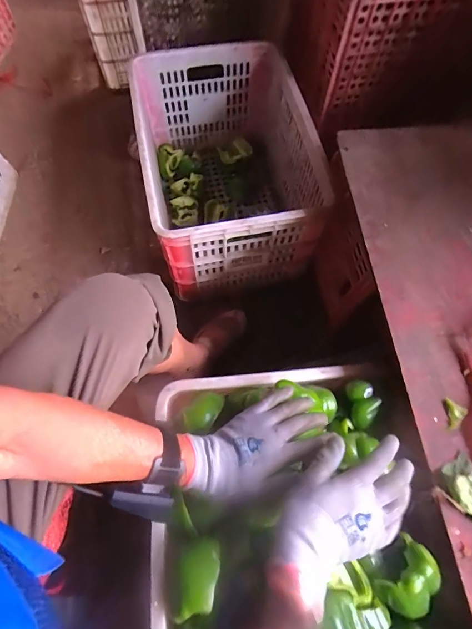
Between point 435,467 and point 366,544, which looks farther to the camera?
point 435,467

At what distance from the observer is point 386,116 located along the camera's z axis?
32.03 inches

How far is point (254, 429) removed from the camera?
16.71 inches

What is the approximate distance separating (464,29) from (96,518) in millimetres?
1196

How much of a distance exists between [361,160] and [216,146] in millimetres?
579

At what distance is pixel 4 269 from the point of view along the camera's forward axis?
93.1cm

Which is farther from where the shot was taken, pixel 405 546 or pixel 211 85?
pixel 211 85

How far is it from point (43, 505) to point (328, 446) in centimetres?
31.6

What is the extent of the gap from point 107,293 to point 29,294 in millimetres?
671

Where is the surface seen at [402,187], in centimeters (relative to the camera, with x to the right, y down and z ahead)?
(27.9, -21.4, 59.7)

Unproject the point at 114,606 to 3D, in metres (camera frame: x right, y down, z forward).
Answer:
(-0.237, 0.570, 0.695)

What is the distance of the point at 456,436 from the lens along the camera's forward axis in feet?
1.465

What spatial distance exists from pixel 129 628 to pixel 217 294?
2.306 feet

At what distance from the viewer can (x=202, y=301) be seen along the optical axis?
2.965 ft

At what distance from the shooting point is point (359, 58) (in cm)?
69.6

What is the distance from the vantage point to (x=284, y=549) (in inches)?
12.68

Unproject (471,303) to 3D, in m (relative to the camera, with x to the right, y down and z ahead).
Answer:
(0.342, -0.017, 0.519)

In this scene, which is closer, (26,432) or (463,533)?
(26,432)

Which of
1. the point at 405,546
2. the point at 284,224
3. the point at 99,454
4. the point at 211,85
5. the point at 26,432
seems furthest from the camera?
the point at 211,85

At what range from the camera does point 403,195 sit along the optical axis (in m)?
0.591

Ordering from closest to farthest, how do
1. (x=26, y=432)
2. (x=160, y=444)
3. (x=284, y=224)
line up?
(x=26, y=432)
(x=160, y=444)
(x=284, y=224)

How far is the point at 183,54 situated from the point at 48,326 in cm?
73.5

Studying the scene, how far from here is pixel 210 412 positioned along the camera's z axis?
1.618 feet
